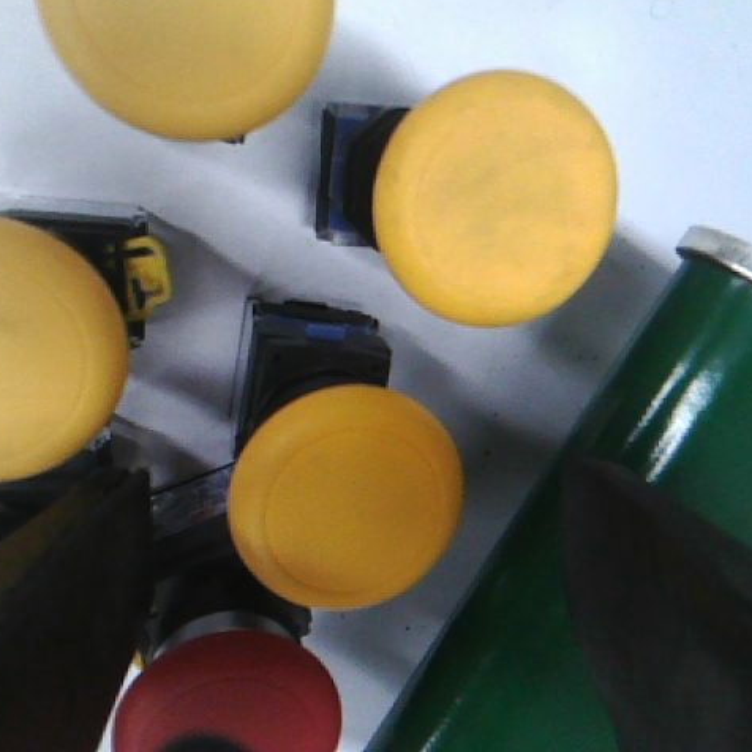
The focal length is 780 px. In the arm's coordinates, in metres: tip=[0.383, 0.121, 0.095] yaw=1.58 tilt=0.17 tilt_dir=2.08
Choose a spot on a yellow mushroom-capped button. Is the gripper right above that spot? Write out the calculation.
Yellow mushroom-capped button: at (346, 492)
Going straight down, the gripper lands at: (344, 529)
Offset right in the image ≈ 0.000 m
Offset up in the image ≈ 0.006 m
Image right, in the arm's axes = (cos(yaw), sin(yaw)) = (cos(1.58), sin(1.58)) = (-0.009, 1.000)
Image up, in the arm's axes = (-sin(yaw), cos(yaw)) = (-1.000, -0.009)
Move = offset right × image right + offset up × image up = 0.000 × (-0.009, 1.000) + 0.006 × (-1.000, -0.009) = (-0.006, 0.000) m
New position = tip + move = (0.383, 0.121) + (-0.006, 0.000) = (0.377, 0.121) m
Distance to move = √((-0.006)² + 0.000²) = 0.006 m
Lined up (within 0.02 m)? 0.006 < 0.02, so yes
